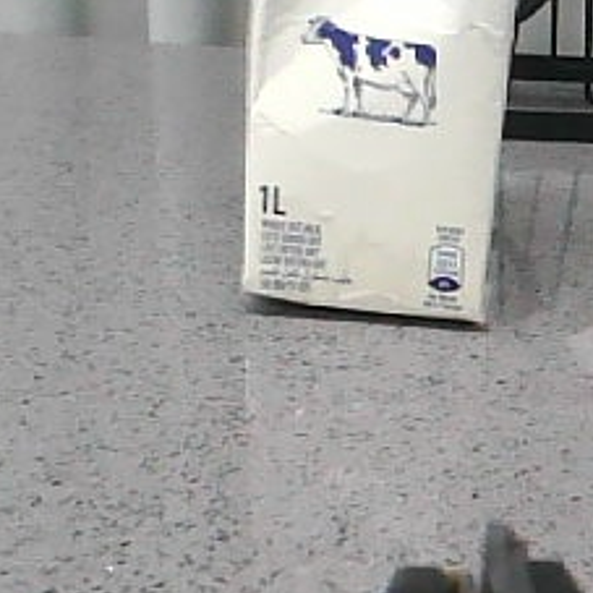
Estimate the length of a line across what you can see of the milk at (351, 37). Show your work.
Physical size: about 7.2 cm
Opposite edges: (251, 28), (511, 53)
Size in the image = sqrt((511 - 251)^2 + (53 - 28)^2) = 261 px
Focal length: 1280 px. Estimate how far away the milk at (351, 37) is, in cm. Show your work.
Distance from the camera = focal length * physical size / size in the image = 1280 * 7.2 / 261 = 35.3 cm
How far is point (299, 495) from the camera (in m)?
0.295
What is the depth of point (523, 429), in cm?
33.2
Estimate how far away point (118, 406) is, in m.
0.329
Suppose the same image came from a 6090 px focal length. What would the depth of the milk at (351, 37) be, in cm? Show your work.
Distance from the camera = focal length * physical size / size in the image = 6090 * 7.2 / 261 = 168.0 cm
